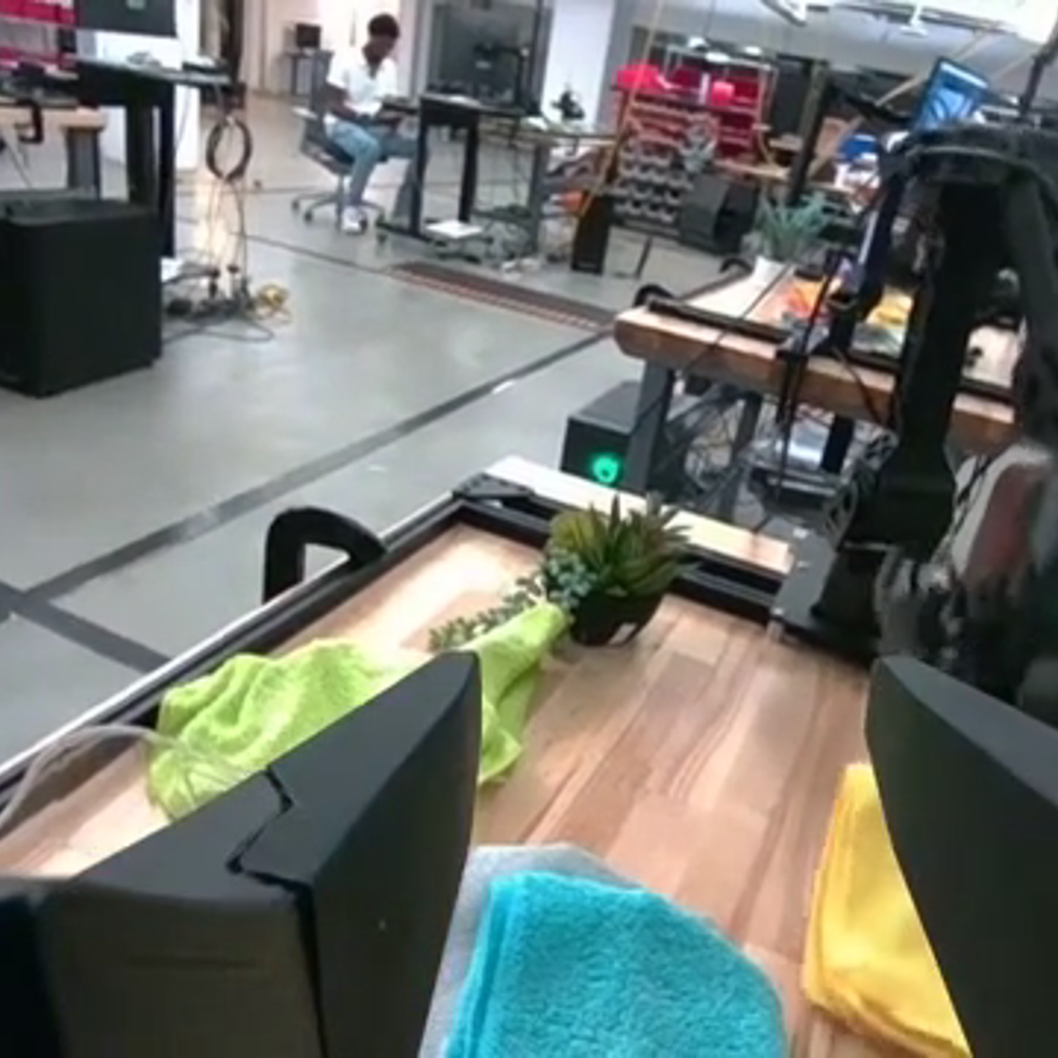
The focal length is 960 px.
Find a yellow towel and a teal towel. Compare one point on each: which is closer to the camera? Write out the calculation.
Yellow towel: at (871, 971), depth ≈ 49.5 cm
Teal towel: at (609, 980), depth ≈ 39.8 cm
Comparison: 39.8 < 49.5
Answer: teal towel
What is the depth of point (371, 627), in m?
0.719
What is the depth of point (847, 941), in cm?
50.9
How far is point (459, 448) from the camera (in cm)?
343.0
